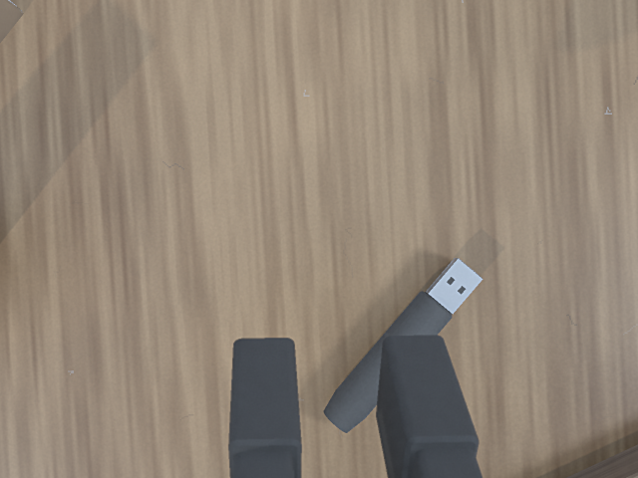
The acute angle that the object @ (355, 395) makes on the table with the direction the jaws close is 49 deg.
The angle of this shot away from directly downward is 2 deg.
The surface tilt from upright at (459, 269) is 89 deg.
